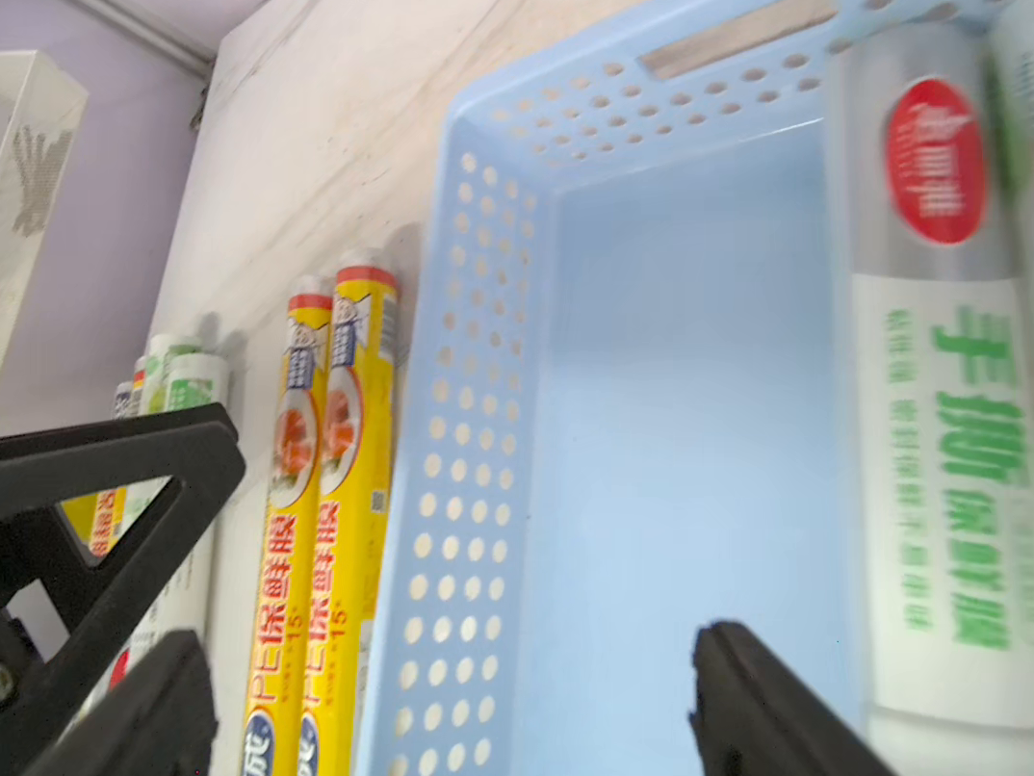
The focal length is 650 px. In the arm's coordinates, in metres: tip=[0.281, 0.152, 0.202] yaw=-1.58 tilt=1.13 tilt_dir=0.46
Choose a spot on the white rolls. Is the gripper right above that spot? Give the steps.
White rolls: at (932, 426)
Spot straight below the gripper: (836, 660)
Gap right in the image: about 0.052 m
Gap up in the image: about 0.053 m
Image right, in the arm's axes = (cos(yaw), sin(yaw)) = (cos(-1.58), sin(-1.58)) = (-0.009, -1.000)
Image up, in the arm's axes = (-sin(yaw), cos(yaw)) = (1.000, -0.009)
Move = gap right * image right + gap up * image up = 0.052 * (-0.009, -1.000) + 0.053 * (1.000, -0.009) = (0.053, -0.052) m
Goal = tip + move = (0.281, 0.152) + (0.053, -0.052) = (0.334, 0.100) m
Length of the move = sqrt(0.053^2 + (-0.052)^2) = 0.074 m
Lined up (within 0.02 m)? 0.074 >= 0.02, so no
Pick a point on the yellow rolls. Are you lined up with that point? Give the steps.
Yellow rolls: at (357, 508)
Spot straight below the gripper: (836, 660)
Gap right in the image: about -0.218 m
Gap up in the image: about 0.067 m
Image right, in the arm's axes = (cos(yaw), sin(yaw)) = (cos(-1.58), sin(-1.58)) = (-0.009, -1.000)
Image up, in the arm's axes = (-sin(yaw), cos(yaw)) = (1.000, -0.009)
Move = gap right * image right + gap up * image up = -0.218 * (-0.009, -1.000) + 0.067 * (1.000, -0.009) = (0.069, 0.217) m
Goal = tip + move = (0.281, 0.152) + (0.069, 0.217) = (0.350, 0.369) m
Length of the move = sqrt(0.069^2 + 0.217^2) = 0.228 m
Lined up (within 0.02 m)? 0.228 >= 0.02, so no
